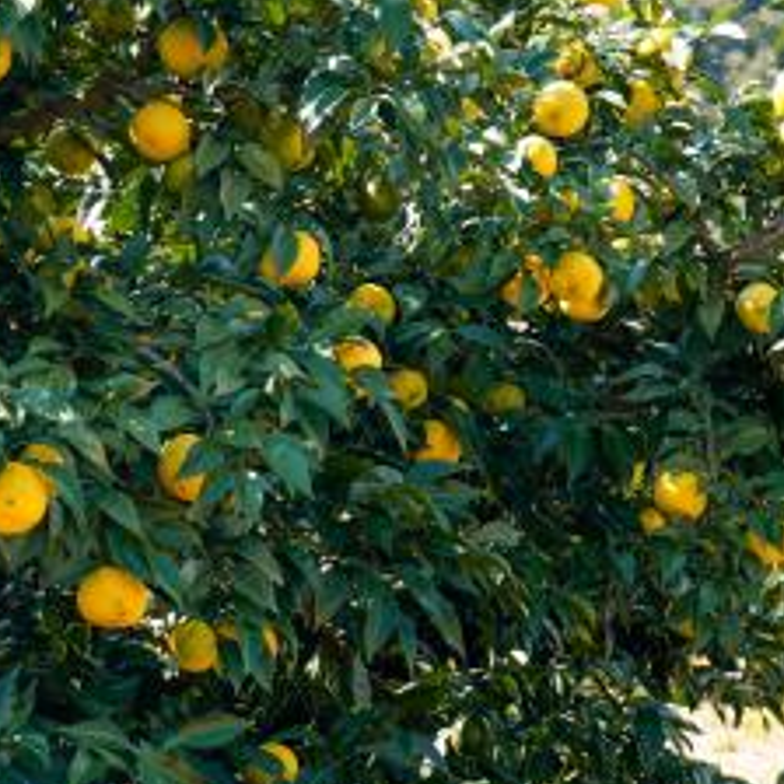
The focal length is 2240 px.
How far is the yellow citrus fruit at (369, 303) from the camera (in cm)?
218.8
